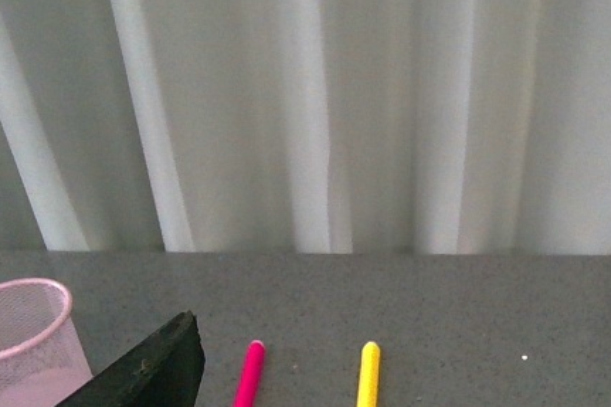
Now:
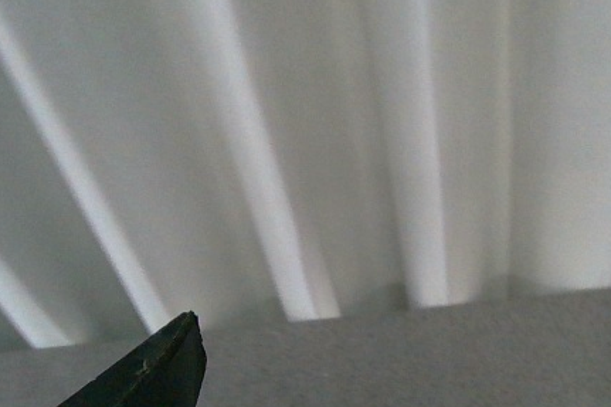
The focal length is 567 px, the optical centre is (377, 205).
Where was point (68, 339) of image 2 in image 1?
[87, 245]
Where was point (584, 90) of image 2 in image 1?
[606, 46]
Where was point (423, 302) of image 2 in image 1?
[432, 253]
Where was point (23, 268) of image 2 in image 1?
[64, 157]
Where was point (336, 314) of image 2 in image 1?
[350, 251]
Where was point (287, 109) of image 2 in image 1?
[341, 27]
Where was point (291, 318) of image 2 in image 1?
[306, 250]
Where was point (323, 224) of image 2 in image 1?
[352, 154]
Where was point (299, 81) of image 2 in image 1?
[355, 5]
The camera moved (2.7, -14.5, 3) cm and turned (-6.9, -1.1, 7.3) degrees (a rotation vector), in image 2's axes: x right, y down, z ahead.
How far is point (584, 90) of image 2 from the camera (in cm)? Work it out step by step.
Match in image 1: (606, 46)
Lens distortion: small
With the camera's turn undone = (606, 46) rotated by (6.9, 1.1, -7.3) degrees = (602, -63)
Parallax in y = -63 − 90 = -153 px
Pixels from centre = -63 − 205 = -268 px
Depth = (focal length × move down − pixels from centre × move ahead) ÷ parallax = (567 × (-14.5) − (-268) × 3) ÷ (-153) = (-8221.5 − (-804)) ÷ (-153) = -7417.5 ÷ (-153) = 48.5 cm
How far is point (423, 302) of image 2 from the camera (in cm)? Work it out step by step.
Match in image 1: (432, 253)
Lens distortion: small
With the camera's turn undone = (432, 253) rotated by (6.9, 1.1, -7.3) degrees = (444, 177)
Parallax in y = 177 − 302 = -125 px
Pixels from centre = 177 − 205 = -28 px
Depth = (focal length × move down − pixels from centre × move ahead) ÷ parallax = (567 × (-14.5) − (-28) × 3) ÷ (-125) = (-8221.5 − (-84)) ÷ (-125) = -8137.5 ÷ (-125) = 65.1 cm
